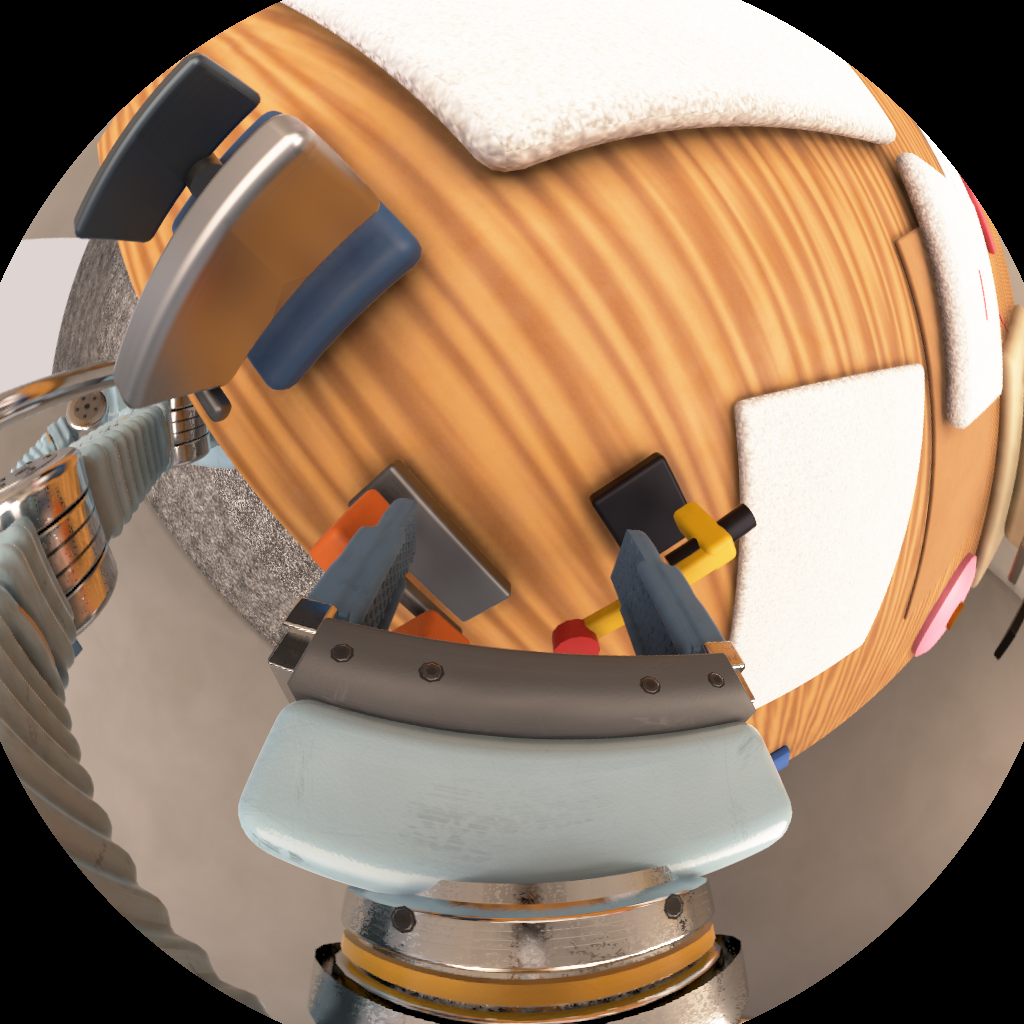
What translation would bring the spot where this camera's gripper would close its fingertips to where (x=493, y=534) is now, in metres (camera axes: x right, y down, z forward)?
(-0.017, 0.003, 0.101)

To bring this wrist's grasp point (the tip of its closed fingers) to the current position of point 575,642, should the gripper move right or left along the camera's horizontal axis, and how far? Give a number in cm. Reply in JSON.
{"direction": "right", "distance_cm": 3.0}

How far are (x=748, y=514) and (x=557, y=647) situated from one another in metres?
0.13

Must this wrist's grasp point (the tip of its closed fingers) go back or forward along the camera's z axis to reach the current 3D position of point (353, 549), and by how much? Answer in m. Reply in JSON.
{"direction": "back", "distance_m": 0.051}

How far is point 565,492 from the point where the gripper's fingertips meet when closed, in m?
0.10

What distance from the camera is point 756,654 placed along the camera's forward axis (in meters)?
0.30

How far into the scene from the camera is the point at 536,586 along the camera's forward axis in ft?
0.90

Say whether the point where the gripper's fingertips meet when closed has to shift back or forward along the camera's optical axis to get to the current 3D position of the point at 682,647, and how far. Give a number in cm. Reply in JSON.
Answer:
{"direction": "back", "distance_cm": 6.8}

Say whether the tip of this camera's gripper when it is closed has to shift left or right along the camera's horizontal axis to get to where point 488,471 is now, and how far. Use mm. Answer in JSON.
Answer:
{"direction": "left", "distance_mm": 20}

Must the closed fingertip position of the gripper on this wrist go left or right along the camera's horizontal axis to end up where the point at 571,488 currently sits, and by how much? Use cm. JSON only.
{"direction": "right", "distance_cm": 3.9}

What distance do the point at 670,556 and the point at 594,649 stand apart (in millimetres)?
66

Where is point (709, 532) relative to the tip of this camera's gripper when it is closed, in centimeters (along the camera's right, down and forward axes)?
(10.4, -0.2, 0.9)

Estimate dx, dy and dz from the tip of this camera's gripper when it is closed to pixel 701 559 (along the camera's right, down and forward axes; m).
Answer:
(0.095, 0.011, 0.003)

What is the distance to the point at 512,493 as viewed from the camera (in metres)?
0.24

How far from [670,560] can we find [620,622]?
0.04 meters

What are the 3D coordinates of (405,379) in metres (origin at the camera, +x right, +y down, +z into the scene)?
(-0.071, -0.088, 0.205)

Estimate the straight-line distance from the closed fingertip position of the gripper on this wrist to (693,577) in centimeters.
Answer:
9.5

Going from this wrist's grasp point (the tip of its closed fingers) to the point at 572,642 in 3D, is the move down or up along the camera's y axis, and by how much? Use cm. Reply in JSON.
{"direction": "down", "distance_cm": 5.6}

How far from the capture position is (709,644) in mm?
81

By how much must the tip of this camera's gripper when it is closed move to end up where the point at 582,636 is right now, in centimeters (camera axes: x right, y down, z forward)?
(3.3, 5.2, 1.4)
